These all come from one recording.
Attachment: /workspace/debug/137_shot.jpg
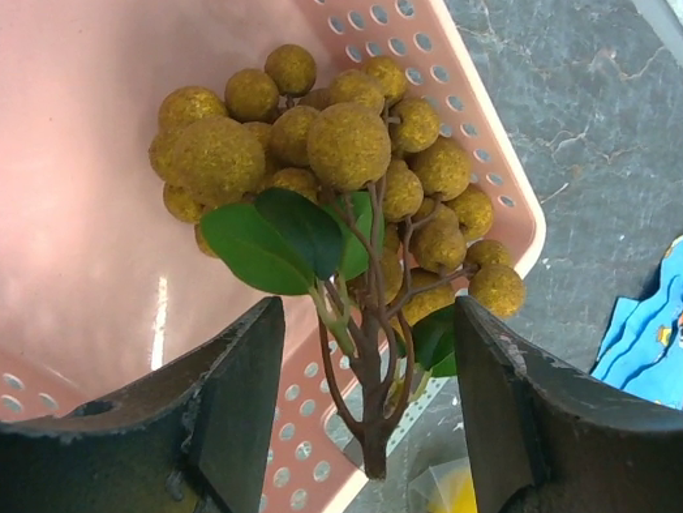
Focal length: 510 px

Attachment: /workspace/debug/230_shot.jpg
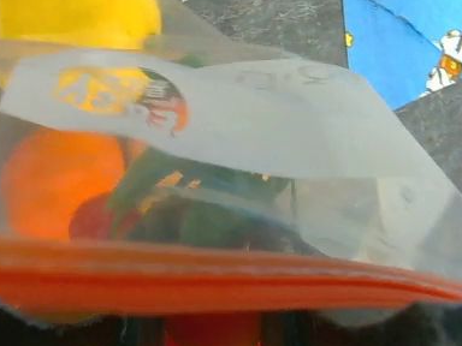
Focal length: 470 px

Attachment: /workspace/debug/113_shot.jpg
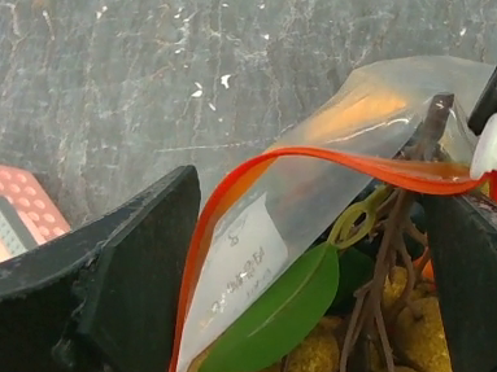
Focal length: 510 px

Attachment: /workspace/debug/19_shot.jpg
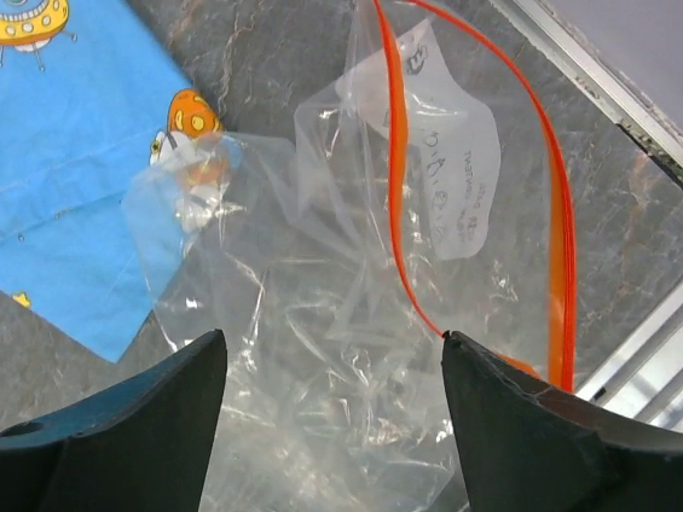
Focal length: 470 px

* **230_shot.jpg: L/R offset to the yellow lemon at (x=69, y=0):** Left: 66mm
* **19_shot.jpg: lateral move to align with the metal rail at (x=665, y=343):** Right: 207mm
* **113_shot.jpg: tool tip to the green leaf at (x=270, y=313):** 39mm
